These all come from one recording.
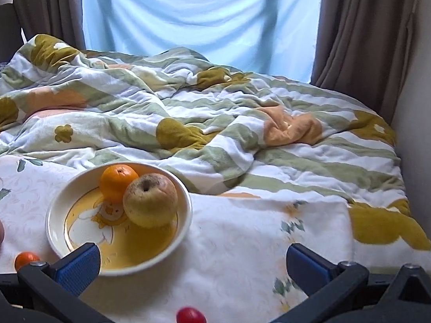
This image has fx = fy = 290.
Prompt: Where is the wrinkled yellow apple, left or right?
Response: Left

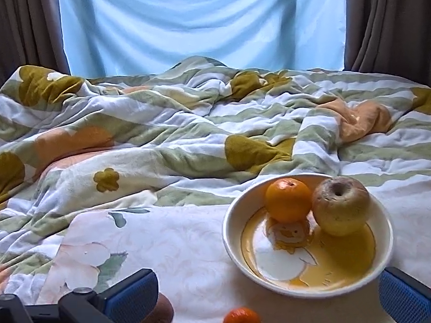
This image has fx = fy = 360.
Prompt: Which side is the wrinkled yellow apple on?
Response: Right

